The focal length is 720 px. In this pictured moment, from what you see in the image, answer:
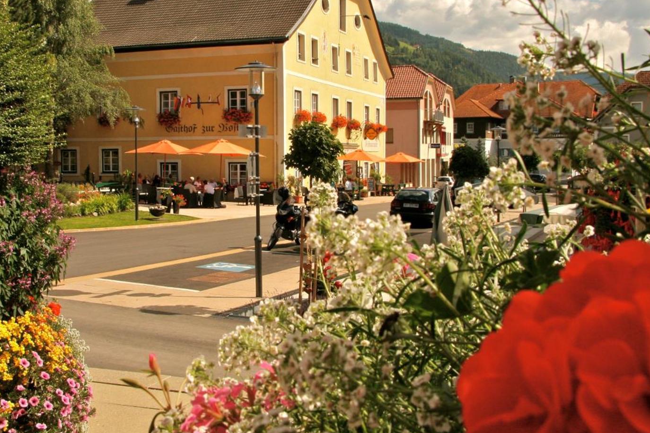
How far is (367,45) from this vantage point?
157ft

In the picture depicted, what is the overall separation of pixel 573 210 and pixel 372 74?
1422 inches

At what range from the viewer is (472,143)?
59847mm

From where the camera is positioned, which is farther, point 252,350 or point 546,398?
point 252,350

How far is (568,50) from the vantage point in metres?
1.11

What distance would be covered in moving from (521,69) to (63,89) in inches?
1410

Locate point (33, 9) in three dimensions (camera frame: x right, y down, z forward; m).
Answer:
(-13.80, -9.79, 32.67)

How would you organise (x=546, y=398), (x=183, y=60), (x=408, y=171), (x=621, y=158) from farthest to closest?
(x=408, y=171)
(x=183, y=60)
(x=621, y=158)
(x=546, y=398)

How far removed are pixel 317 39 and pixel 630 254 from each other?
40919 mm

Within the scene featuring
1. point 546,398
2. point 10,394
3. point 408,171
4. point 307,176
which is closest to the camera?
point 546,398

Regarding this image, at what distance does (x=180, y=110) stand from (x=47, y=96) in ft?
112

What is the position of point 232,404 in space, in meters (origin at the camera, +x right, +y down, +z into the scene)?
(-0.19, 0.38, 1.45)

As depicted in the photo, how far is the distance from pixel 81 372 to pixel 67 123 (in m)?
37.0

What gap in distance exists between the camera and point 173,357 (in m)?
8.60

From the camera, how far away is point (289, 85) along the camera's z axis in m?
37.4

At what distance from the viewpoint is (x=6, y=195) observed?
14.8 ft

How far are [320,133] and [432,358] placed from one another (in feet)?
70.7

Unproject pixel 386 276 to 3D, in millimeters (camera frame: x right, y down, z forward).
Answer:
(118, 115, 1407)

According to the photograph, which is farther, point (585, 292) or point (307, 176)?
point (307, 176)

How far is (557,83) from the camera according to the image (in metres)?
1.24

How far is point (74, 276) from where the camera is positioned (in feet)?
47.5

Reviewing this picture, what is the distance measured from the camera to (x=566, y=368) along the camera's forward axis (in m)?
0.65

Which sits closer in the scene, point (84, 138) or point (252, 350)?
point (252, 350)
